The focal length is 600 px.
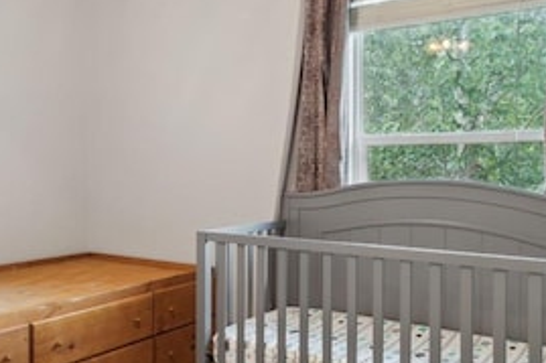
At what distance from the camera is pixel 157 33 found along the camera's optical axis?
143 inches

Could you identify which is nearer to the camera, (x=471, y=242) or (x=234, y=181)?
(x=471, y=242)

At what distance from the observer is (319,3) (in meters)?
3.01

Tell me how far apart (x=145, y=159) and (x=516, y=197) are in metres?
2.06

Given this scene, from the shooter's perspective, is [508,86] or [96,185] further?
[96,185]

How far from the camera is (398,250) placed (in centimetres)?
215

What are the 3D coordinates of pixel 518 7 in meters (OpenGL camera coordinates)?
(1.01, 0.74, -2.77)

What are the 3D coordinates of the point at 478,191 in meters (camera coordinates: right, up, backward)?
(0.82, -0.04, -2.73)

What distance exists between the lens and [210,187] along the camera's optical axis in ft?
11.4

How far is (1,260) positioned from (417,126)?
237 cm

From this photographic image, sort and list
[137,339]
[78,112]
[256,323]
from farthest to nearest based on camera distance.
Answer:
[78,112] > [137,339] > [256,323]

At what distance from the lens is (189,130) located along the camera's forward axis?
3.54m

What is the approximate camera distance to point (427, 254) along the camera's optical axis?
82.9 inches

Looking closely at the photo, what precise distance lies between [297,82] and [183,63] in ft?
2.69

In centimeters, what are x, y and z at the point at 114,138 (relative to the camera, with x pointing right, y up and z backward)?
(-104, 28, -383)

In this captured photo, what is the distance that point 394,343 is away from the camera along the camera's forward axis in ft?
8.09

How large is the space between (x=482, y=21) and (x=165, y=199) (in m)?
1.92

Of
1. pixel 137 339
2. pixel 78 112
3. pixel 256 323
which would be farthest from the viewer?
pixel 78 112

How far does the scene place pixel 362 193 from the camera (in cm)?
292

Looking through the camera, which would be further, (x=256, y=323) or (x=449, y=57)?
(x=449, y=57)

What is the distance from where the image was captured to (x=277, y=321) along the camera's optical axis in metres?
2.54

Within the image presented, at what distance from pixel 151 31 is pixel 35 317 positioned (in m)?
1.99

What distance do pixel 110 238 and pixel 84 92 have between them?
1.00 meters
